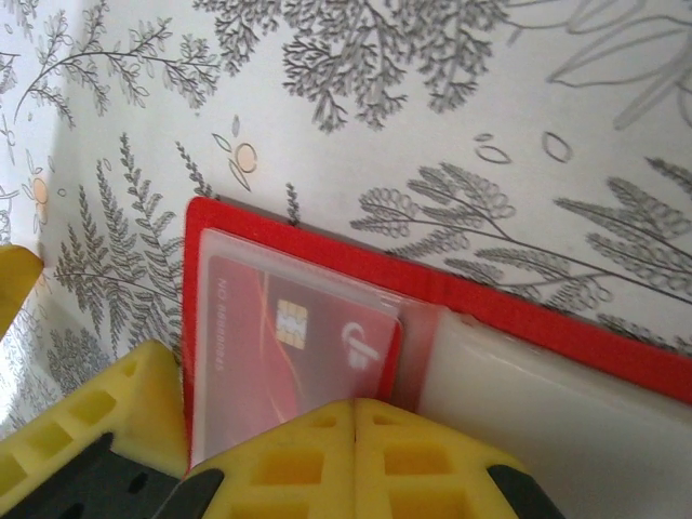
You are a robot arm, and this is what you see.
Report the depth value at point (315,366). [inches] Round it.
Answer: 4 in
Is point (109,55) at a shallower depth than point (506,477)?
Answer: no
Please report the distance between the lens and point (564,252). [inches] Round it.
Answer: 3 in
